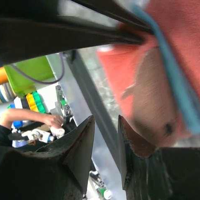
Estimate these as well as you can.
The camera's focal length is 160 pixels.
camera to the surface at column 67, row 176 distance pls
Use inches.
2.5 inches, roughly.

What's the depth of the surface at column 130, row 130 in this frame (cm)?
Looks like 10.3 centimeters.

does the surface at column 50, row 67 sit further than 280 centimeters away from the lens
No.

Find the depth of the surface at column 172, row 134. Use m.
Estimated at 0.119 meters.

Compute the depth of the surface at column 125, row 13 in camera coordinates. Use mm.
That's 119 millimeters.

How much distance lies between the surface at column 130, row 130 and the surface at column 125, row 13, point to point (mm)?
Looks like 85 millimeters.

